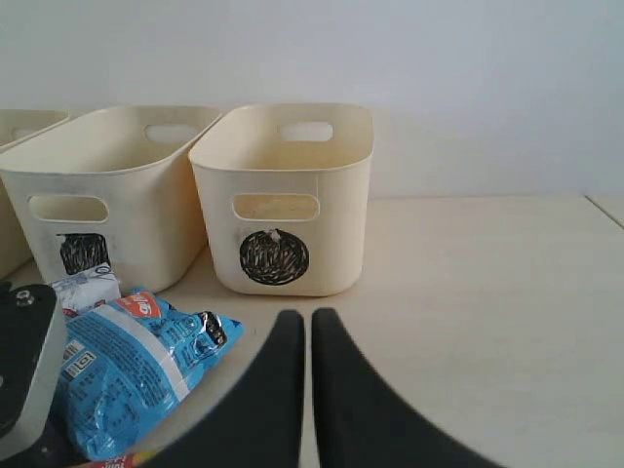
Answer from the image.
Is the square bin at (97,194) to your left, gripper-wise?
yes

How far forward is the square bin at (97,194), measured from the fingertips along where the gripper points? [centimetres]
31.0 centimetres

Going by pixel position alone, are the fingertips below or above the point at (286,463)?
above

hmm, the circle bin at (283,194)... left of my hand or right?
left

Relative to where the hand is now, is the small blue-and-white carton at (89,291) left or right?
left

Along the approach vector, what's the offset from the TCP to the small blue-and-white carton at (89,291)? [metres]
0.266 metres

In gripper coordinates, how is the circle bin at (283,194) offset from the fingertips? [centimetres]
left by 2.0 centimetres, then down by 6.1 centimetres, then forward by 30.4 centimetres

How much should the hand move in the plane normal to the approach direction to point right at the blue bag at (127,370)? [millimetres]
left by 123 millimetres, then down by 145 millimetres

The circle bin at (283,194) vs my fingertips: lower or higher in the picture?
higher

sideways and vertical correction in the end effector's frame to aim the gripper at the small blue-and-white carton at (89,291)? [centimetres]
left by 18.6 centimetres, then down by 13.5 centimetres

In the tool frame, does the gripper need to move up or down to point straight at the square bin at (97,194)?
down

